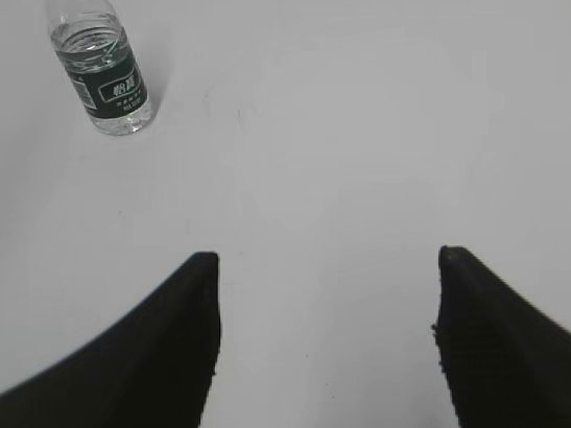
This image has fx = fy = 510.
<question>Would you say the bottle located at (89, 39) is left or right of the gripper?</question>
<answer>Horizontally, the bottle located at (89, 39) is offset from the gripper to the left.</answer>
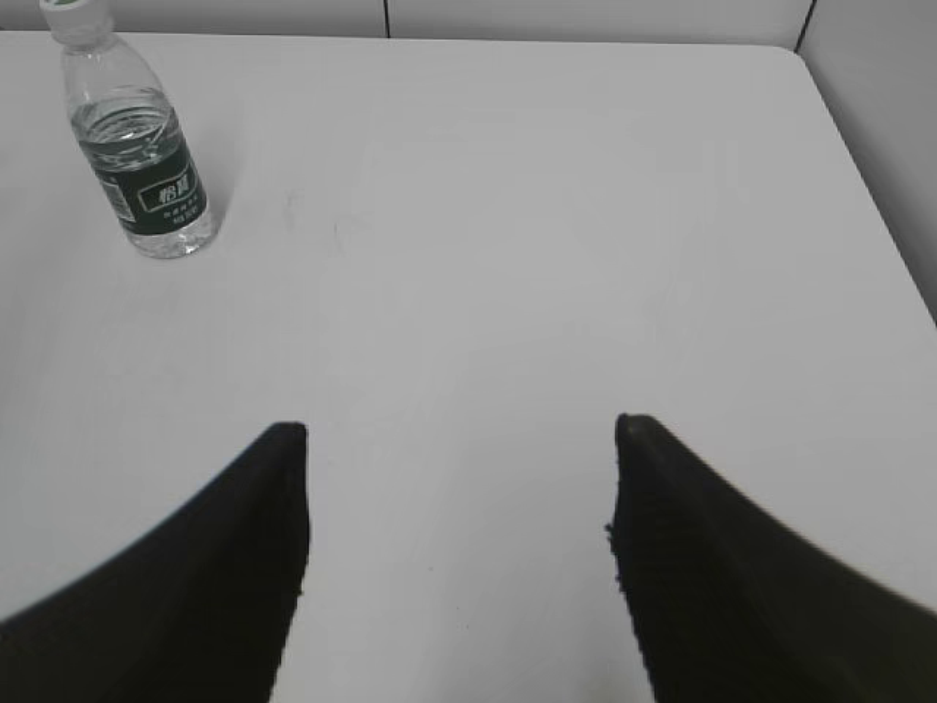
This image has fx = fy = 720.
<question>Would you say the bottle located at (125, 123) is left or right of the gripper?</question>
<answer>Horizontally, the bottle located at (125, 123) is offset from the gripper to the left.</answer>
